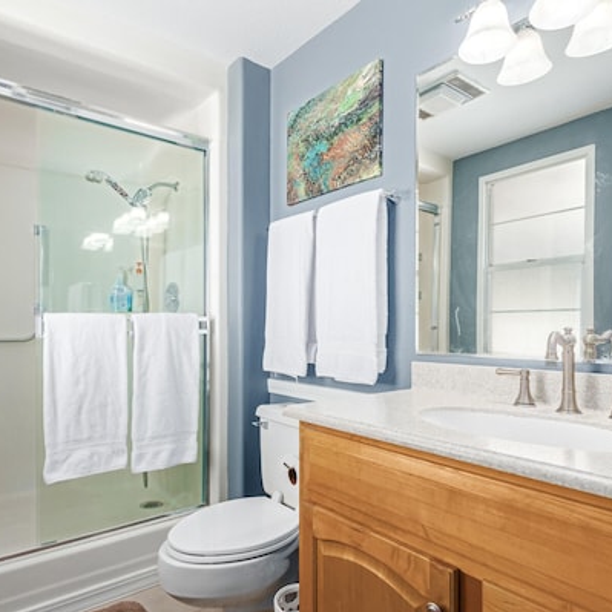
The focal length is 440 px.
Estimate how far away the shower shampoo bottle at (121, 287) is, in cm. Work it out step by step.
Endpoints: (123, 268), (122, 313)
Real span ≈ 19.7 cm
Apparent span = √((123 − 122)² + (313 − 268)²) = 45 px
Distance from the camera = focal length × real span ÷ apparent span = 440 × 19.7 ÷ 45 = 192.6 cm
